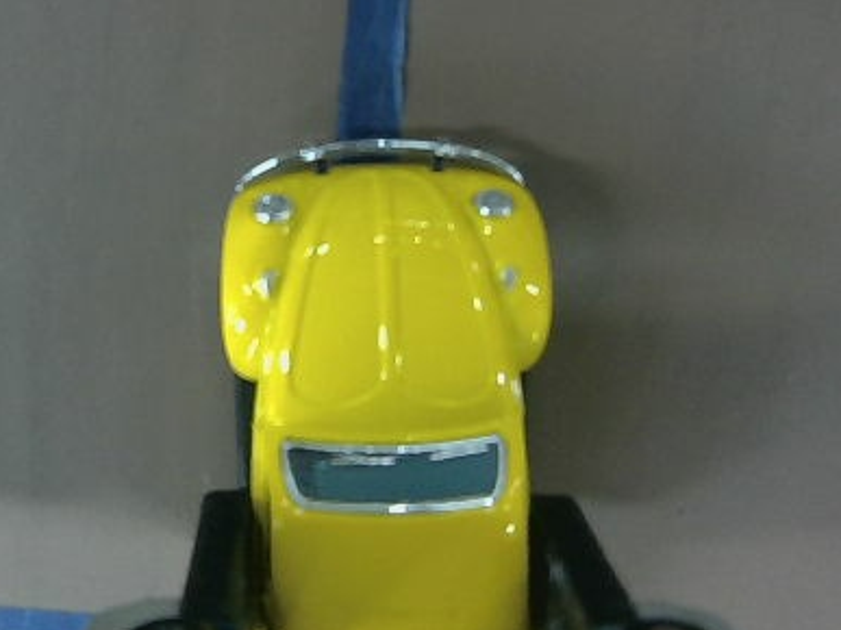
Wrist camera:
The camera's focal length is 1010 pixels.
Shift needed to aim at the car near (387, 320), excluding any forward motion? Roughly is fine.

0 cm to the left / 4 cm up

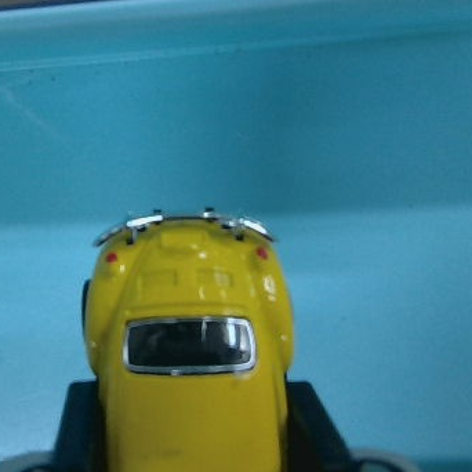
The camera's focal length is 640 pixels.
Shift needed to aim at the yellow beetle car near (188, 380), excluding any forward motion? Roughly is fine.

0 cm to the left / 2 cm up

